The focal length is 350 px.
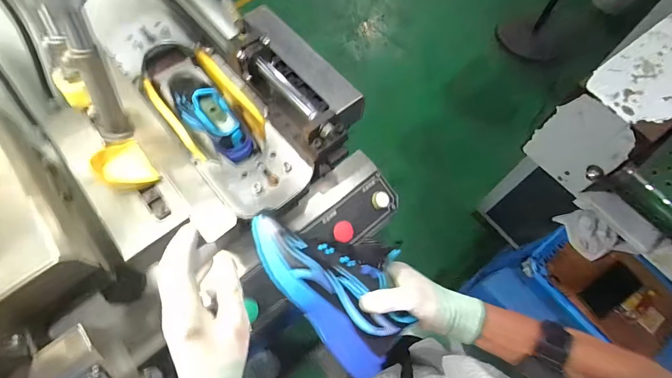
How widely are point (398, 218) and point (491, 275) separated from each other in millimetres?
463

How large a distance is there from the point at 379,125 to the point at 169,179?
1.22 metres

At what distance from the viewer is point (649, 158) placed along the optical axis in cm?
66.7

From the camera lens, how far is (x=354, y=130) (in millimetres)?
1821

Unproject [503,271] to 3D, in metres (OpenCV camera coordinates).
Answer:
(0.656, 0.322, 1.367)

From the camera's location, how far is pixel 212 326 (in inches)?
12.60

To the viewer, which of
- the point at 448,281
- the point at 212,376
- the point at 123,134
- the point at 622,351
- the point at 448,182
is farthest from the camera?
the point at 448,281

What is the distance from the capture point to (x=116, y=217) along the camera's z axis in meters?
0.61

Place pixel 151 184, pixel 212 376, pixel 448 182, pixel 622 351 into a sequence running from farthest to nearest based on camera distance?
1. pixel 448 182
2. pixel 151 184
3. pixel 622 351
4. pixel 212 376

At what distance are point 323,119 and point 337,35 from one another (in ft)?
6.58

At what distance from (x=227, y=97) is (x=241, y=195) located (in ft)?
1.00

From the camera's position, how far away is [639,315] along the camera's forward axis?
0.91 meters

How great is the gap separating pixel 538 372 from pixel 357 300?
21.5 centimetres

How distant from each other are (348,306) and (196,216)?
1.063 ft

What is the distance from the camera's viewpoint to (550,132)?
72.3 cm

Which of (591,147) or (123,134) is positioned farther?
(591,147)

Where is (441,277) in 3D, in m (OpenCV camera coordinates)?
(0.483, 0.403, 1.589)

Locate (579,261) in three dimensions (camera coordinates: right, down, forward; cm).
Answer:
(68.2, 20.2, 97.3)

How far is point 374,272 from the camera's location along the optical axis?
0.43 meters

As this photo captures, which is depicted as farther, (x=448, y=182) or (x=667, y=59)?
(x=448, y=182)

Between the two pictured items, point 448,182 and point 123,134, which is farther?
point 448,182

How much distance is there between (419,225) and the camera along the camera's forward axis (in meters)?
1.59

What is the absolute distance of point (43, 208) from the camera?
520mm
